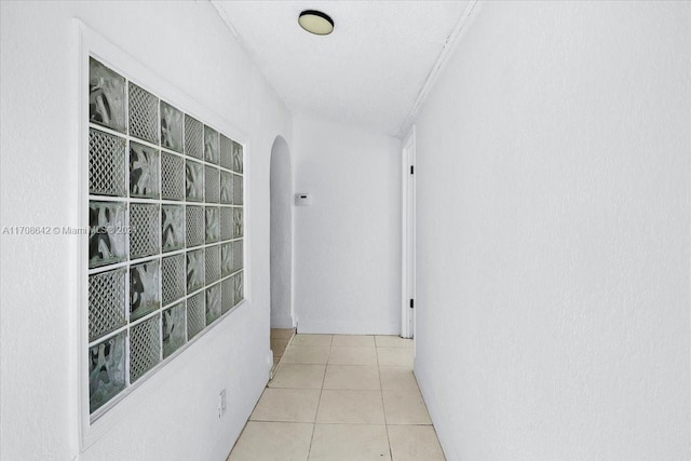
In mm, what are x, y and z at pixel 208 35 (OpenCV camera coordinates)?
(-623, -892, 1824)

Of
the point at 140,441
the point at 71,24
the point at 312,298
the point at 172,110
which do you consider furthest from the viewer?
the point at 312,298

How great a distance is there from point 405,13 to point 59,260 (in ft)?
5.42

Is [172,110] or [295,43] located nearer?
[172,110]

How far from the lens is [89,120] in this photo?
104 centimetres

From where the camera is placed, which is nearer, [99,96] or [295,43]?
[99,96]

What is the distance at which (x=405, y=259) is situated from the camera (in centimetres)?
410

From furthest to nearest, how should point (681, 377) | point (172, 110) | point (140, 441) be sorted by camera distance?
1. point (172, 110)
2. point (140, 441)
3. point (681, 377)

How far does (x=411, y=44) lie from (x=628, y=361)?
1825 mm

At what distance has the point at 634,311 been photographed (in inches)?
29.3

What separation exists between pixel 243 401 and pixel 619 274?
2.19 meters

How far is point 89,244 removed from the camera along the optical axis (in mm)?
1047

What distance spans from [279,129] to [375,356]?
7.30 ft

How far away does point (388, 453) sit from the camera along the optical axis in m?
2.21

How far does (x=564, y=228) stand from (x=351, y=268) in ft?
11.1

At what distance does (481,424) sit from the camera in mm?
1583

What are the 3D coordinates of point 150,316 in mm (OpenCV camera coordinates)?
(-671, 297, 1376)

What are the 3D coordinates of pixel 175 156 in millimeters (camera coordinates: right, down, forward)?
(-663, -290, 1559)

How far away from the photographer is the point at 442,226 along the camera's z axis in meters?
2.29

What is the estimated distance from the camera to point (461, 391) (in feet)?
6.16

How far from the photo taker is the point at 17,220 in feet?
2.75

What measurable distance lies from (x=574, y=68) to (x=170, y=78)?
1.32m

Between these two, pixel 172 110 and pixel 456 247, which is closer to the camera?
pixel 172 110
